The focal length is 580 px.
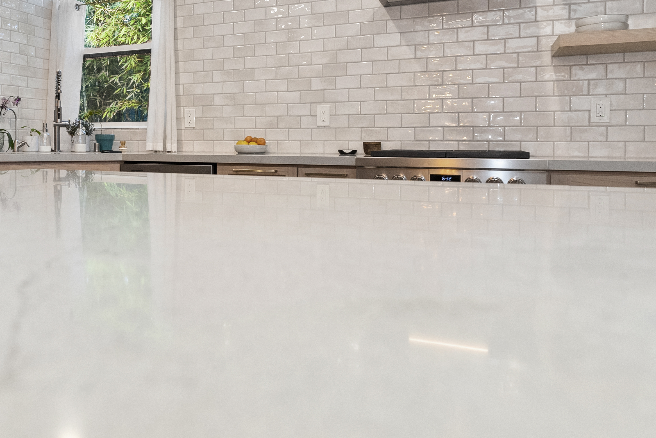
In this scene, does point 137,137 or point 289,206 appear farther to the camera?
point 137,137

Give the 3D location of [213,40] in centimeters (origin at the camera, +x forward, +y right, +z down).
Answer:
(394, -80, -126)

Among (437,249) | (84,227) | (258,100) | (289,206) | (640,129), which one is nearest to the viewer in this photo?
(437,249)

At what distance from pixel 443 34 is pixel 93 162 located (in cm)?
236

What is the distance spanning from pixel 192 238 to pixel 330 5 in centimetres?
360

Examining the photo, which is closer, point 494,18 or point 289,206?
point 289,206

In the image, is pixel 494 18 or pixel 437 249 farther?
pixel 494 18

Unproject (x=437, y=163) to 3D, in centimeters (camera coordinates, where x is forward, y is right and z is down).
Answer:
(285, 50, -27)

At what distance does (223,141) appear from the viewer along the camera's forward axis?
13.1ft

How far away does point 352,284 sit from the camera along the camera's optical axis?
0.24m

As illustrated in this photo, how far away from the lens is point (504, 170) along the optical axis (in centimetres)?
275

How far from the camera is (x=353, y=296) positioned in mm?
221

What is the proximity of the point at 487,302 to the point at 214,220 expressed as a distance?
0.26 metres

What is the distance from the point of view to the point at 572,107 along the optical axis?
334cm

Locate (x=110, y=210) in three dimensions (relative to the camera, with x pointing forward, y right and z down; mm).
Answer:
(495, -192, -7)

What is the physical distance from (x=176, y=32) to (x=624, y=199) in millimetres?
3856

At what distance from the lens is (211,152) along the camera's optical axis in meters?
4.05

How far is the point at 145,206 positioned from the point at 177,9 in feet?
12.8

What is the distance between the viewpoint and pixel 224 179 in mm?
899

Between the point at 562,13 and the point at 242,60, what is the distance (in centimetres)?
193

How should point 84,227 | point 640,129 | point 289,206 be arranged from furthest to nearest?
point 640,129 → point 289,206 → point 84,227

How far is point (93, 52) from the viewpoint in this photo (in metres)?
4.30

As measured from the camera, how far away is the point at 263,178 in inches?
36.2
